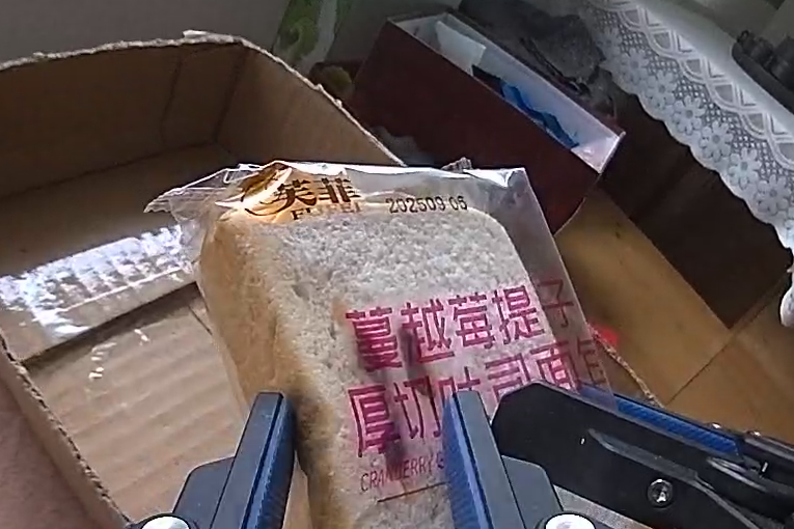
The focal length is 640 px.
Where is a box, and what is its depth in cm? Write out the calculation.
Location: (415, 88)
Edges: (373, 48), (599, 176)
Apparent size = sqrt((599 - 373)^2 + (176 - 48)^2) = 260 px
Real size ≈ 30.3 cm
Depth = focal length * real size / apparent size = 640 * 30.3 / 260 = 74.6 cm
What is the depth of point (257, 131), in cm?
30.5
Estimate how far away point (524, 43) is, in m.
0.938
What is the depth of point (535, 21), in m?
1.008
